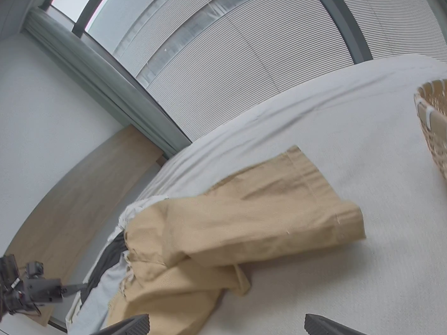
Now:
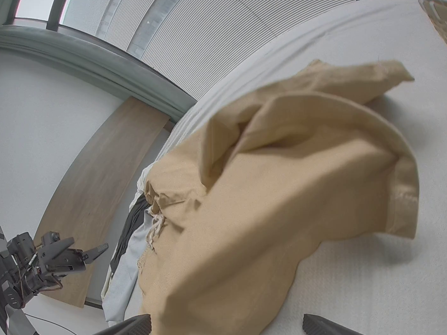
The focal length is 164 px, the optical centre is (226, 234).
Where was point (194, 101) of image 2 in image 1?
[188, 142]
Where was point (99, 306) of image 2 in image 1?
[62, 329]
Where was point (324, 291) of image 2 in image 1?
out of view
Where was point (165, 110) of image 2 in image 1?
[160, 145]
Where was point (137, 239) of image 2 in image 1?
[110, 278]
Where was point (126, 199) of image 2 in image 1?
[105, 228]
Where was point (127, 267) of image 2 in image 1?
[97, 303]
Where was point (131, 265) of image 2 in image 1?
[102, 302]
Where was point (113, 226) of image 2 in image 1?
[88, 251]
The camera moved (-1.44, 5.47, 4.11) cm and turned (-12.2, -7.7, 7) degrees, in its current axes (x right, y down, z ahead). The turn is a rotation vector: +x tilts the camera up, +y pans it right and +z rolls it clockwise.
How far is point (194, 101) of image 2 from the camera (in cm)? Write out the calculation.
Match in image 1: (188, 142)
Lens distortion: too large to triangulate
Depth by eye ≈ 102.6 cm
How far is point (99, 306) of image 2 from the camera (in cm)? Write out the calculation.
Match in image 1: (62, 329)
Lens distortion: too large to triangulate
Depth by eye ≈ 70.8 cm
